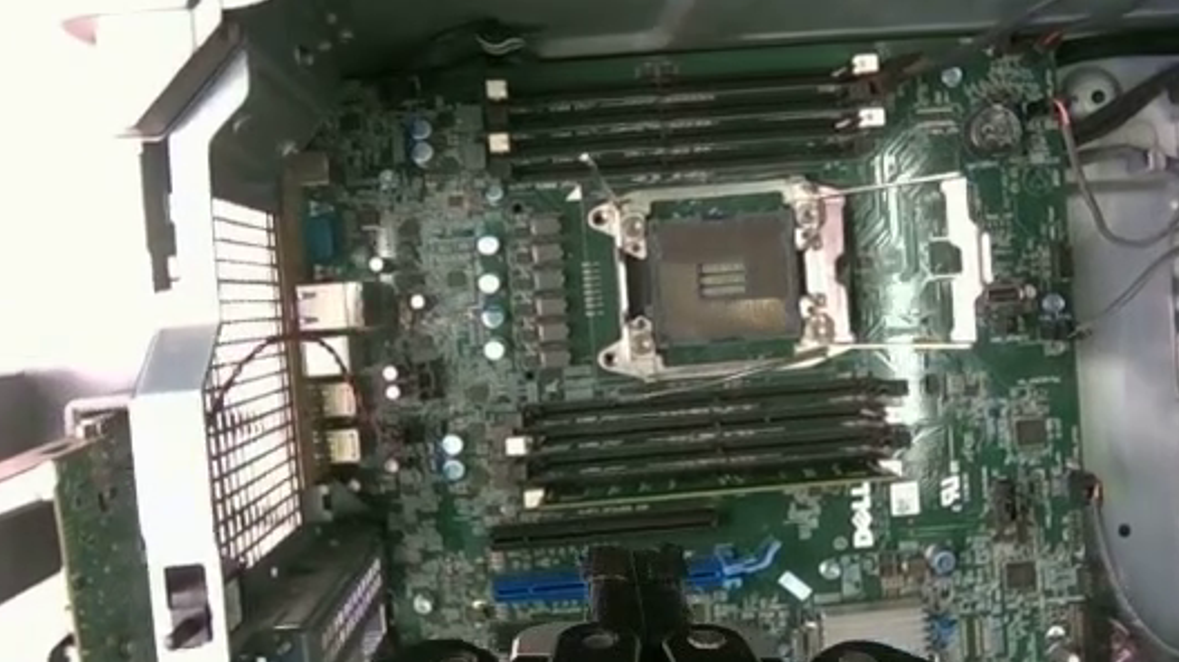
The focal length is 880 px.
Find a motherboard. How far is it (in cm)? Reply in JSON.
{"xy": [725, 305], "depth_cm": 35.2}
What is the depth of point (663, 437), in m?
0.353
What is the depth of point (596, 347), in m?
0.353
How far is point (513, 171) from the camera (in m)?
0.349
